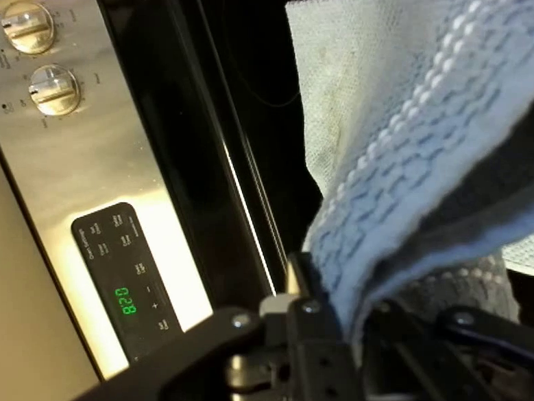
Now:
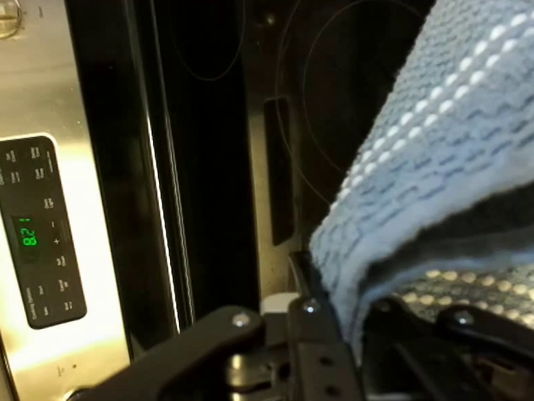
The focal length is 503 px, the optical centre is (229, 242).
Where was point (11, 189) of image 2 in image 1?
[101, 261]
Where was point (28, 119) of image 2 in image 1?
[105, 189]
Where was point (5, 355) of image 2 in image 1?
out of view
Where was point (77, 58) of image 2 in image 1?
[142, 115]
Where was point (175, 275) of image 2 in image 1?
hidden
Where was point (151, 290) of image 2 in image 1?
hidden
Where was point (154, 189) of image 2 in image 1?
[248, 228]
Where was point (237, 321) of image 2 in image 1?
on the gripper
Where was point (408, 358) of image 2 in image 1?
on the gripper
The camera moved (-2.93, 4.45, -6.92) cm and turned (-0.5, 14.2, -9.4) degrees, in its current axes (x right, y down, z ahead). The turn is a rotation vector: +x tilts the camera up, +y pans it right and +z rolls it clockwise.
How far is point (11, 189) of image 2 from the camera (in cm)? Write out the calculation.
Same point in image 1: (101, 261)
Lens distortion: small
Corrected for the turn = (101, 261) rotated by (0.5, -14.2, 9.4) degrees = (-44, 224)
Parallax in x = -44 − 11 = -55 px
Pixels from centre = -44 − 229 = -273 px
Depth = (focal length × move right − pixels from centre × move ahead) ÷ parallax = (503 × (-2.93) − (-273) × (-6.92)) ÷ (-55) = (-1473.79 − 1889.16) ÷ (-55) = -3362.95 ÷ (-55) = 61.1 cm
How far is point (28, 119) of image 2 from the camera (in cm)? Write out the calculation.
Same point in image 1: (105, 189)
Lens distortion: small
Corrected for the turn = (105, 189) rotated by (0.5, -14.2, 9.4) degrees = (-26, 147)
Parallax in x = -26 − 28 = -54 px
Pixels from centre = -26 − 229 = -255 px
Depth = (focal length × move right − pixels from centre × move ahead) ÷ parallax = (503 × (-2.93) − (-255) × (-6.92)) ÷ (-54) = (-1473.79 − 1764.6) ÷ (-54) = -3238.39 ÷ (-54) = 60.0 cm
